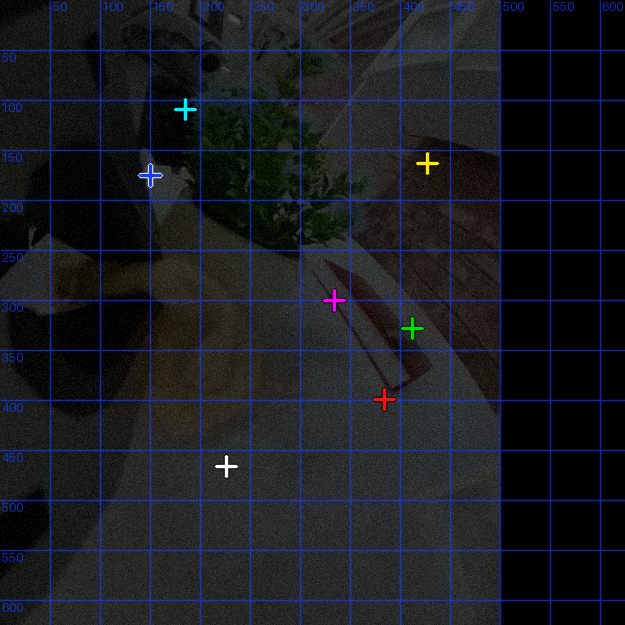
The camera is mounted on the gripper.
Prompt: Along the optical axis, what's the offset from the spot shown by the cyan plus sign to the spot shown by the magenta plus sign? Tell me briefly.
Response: By about 21.2 cm.

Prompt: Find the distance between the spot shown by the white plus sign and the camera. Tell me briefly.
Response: Around 10.6 cm.

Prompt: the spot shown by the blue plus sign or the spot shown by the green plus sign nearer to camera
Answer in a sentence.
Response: Pretty sure it's the spot shown by the blue plus sign.

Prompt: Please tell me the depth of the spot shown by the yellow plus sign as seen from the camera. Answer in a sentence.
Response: The depth is 40.8 cm.

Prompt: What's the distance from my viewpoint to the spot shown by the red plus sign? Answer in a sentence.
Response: It's about 22.0 cm away.

